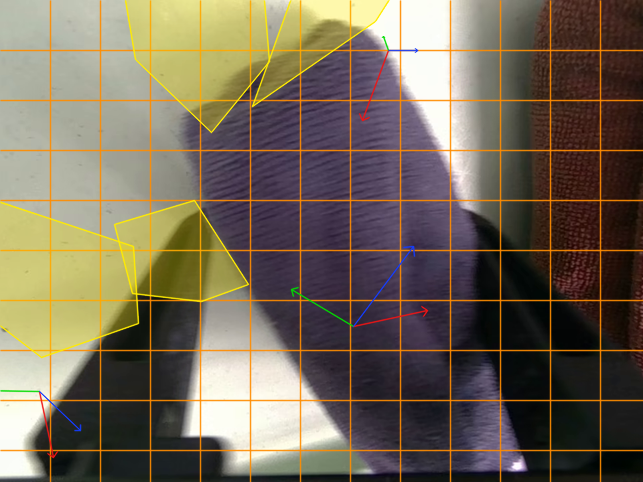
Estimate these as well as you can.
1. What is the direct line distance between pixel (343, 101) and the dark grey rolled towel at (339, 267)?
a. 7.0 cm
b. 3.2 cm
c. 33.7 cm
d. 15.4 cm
b.
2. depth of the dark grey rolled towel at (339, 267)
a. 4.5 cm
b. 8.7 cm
b.
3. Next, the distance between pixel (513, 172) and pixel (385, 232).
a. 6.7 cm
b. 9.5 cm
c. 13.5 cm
a.
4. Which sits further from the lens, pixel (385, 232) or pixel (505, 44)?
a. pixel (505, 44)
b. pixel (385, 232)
a.
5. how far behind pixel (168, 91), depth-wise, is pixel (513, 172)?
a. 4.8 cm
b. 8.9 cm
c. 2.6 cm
c.
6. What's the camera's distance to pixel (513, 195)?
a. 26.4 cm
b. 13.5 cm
b.
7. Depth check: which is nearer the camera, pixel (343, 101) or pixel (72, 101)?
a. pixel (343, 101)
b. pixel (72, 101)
a.
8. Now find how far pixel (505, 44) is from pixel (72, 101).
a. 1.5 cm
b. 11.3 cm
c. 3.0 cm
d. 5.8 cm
b.
